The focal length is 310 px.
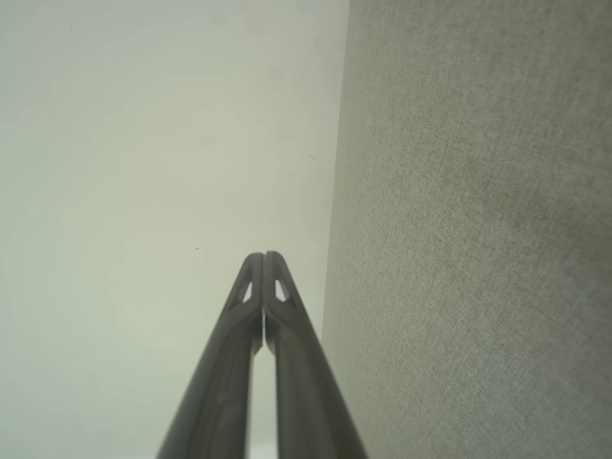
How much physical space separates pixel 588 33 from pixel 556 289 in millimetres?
98

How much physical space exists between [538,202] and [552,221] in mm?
11

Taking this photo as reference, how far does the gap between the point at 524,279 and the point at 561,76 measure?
0.282 ft

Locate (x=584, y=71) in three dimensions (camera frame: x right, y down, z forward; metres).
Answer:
(0.103, -0.058, 0.124)

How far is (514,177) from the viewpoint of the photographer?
157 millimetres

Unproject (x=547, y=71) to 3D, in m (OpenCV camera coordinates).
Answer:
(0.099, -0.065, 0.139)

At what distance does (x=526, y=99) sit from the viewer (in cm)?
14.8

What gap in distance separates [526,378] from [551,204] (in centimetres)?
8.2

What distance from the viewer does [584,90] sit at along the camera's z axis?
12.5cm

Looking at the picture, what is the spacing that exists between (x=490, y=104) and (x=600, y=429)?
14.9cm

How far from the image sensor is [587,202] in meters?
0.126

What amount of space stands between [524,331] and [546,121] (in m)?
0.094

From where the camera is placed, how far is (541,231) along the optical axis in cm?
14.4

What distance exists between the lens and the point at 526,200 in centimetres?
15.2

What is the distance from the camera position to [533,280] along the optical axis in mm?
149

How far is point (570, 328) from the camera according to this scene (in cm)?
13.3

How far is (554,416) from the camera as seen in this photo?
5.47 inches

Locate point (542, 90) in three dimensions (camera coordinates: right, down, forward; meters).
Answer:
(0.099, -0.058, 0.141)
